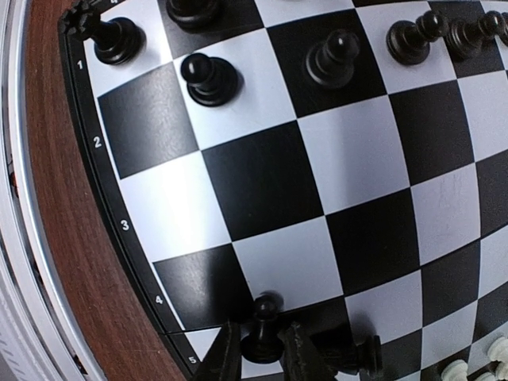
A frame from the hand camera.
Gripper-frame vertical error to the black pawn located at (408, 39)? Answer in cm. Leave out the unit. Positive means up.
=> 10.2
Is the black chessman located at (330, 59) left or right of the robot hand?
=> right
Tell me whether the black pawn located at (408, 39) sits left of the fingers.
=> Nope.
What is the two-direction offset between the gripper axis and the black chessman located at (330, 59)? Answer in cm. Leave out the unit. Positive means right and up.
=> 1.6, 9.2
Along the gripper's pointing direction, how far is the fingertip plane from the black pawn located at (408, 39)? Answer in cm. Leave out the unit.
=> 1.5
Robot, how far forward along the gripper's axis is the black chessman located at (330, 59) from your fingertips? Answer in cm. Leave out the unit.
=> 0.6
